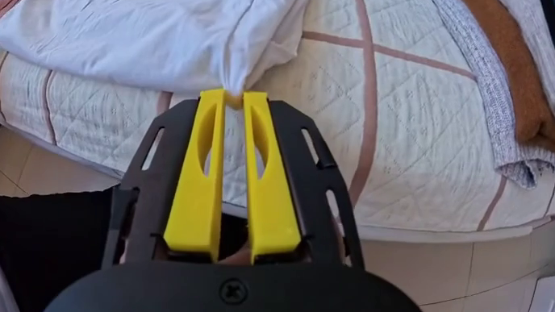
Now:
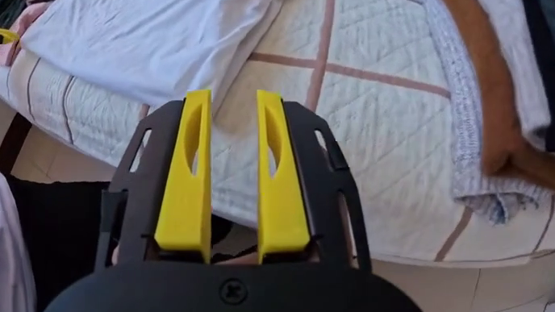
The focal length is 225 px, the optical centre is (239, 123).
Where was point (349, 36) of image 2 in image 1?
[384, 20]
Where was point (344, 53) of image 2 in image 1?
[385, 35]
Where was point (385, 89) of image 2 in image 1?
[429, 71]
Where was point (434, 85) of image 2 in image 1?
[462, 69]
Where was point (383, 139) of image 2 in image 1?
[438, 117]
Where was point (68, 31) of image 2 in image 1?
[49, 11]
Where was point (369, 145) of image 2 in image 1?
[429, 123]
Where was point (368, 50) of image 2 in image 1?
[404, 34]
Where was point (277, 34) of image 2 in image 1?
[316, 12]
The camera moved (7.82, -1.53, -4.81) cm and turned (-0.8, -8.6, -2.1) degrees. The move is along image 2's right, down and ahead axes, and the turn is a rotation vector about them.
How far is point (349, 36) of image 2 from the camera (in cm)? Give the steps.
Match in image 1: (384, 20)
Lens distortion: too large to triangulate
Estimated depth ≈ 23.9 cm
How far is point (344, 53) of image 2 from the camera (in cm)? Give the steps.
Match in image 1: (385, 35)
Lens distortion: too large to triangulate
Estimated depth ≈ 22.9 cm
